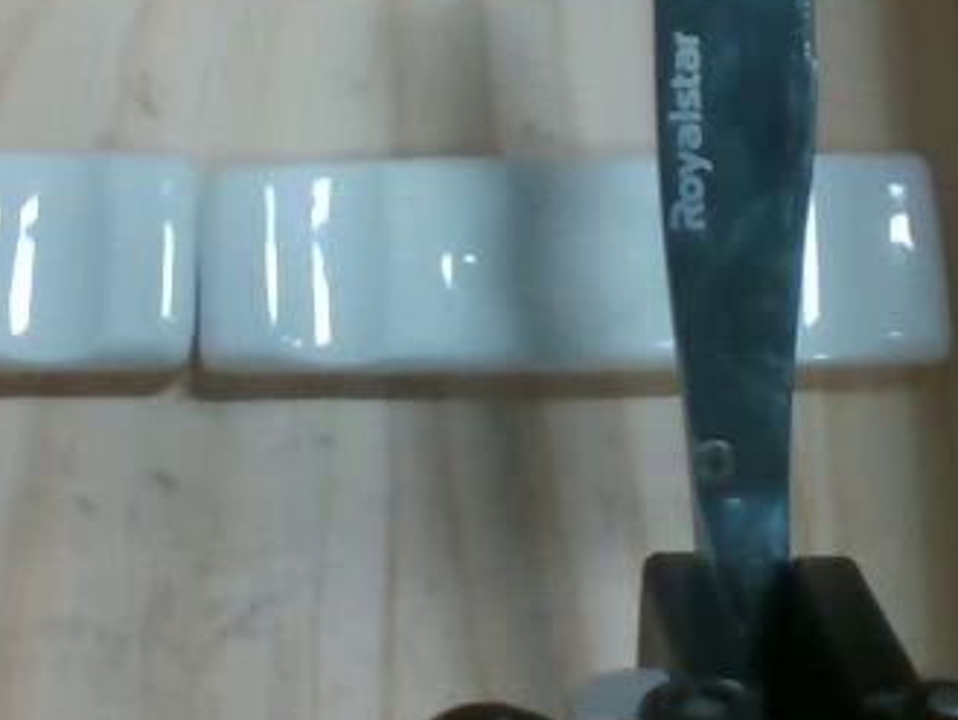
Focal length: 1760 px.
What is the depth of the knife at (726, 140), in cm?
18.3
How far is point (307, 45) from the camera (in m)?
0.284
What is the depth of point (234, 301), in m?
0.262
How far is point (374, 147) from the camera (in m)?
0.280
